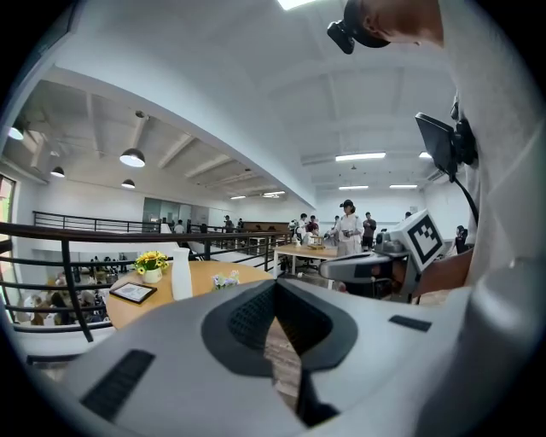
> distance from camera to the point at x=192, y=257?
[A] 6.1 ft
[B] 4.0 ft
B
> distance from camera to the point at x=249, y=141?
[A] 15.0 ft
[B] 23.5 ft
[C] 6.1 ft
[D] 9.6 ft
C
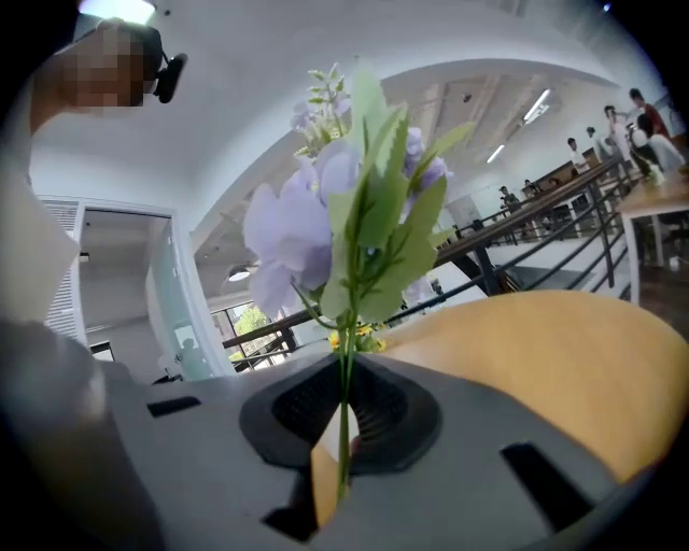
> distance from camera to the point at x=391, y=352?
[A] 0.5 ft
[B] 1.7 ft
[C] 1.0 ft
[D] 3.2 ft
B
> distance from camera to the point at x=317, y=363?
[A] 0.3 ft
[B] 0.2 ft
A
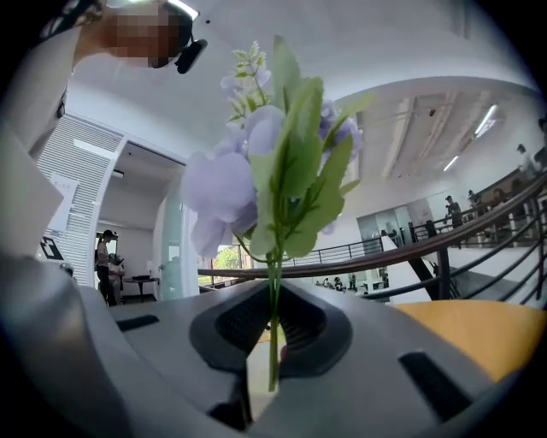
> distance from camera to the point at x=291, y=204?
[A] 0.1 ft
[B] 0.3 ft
B
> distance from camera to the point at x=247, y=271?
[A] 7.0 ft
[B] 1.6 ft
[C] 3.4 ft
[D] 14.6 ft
C
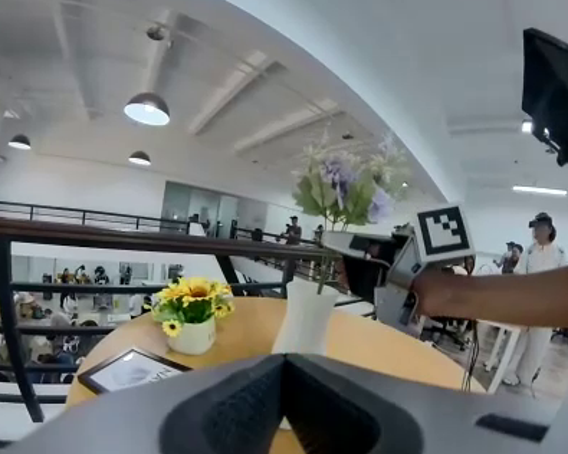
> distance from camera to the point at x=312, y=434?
0.2 ft
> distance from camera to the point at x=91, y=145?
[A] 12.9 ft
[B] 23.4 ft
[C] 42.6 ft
A
